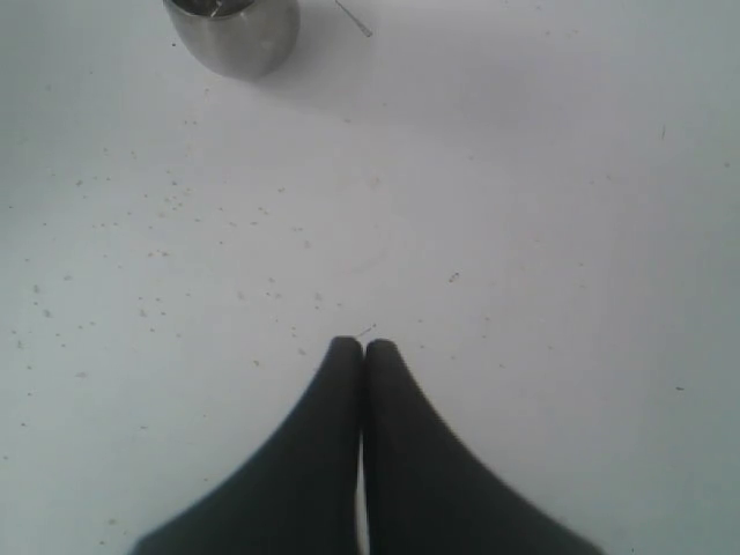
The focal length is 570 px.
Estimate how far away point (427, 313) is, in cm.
36.1
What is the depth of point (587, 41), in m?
0.40
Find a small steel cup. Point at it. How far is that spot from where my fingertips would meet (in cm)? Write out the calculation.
Where the fingertips would meet: at (366, 407), depth ≈ 12.0 cm
Small steel cup: at (239, 39), depth ≈ 34.2 cm
Forward = object depth - fingertip depth = 34.2 - 12.0 = 22.2 cm
Right of the fingertips ≈ -7.6 cm
Down from the fingertips ≈ -16.1 cm
Straight-line distance = sqrt(forward^2 + right^2 + down^2) = sqrt(22.2^2 + (-7.6)^2 + (-16.1)^2) = 28.5 cm
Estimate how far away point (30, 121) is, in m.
0.41
